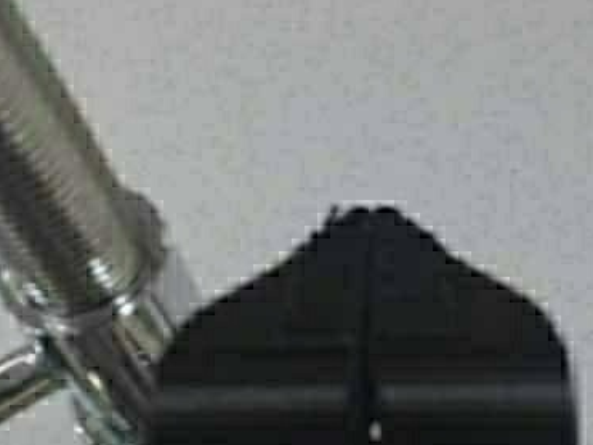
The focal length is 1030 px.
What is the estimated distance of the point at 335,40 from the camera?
25.08 inches

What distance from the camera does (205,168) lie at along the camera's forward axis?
23.22 inches

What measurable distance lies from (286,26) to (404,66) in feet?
0.280

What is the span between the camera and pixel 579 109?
574 millimetres

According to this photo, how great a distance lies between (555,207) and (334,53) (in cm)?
17.5

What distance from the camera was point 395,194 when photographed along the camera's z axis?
562mm

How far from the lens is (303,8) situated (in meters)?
0.658

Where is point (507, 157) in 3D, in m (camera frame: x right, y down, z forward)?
(0.117, -0.036, 0.564)

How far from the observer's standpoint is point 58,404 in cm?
52.1

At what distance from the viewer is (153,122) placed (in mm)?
615

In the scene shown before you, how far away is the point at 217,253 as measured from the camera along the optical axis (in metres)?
0.554

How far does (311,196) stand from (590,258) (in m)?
0.154

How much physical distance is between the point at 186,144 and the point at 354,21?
135 millimetres

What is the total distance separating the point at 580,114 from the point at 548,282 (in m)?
0.113

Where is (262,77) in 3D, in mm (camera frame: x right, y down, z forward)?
(-21, -88, 629)

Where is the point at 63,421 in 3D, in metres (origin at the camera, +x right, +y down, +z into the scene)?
(-0.111, 0.096, 0.515)

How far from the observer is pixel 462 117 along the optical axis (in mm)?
586

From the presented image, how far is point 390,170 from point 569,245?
4.29 inches
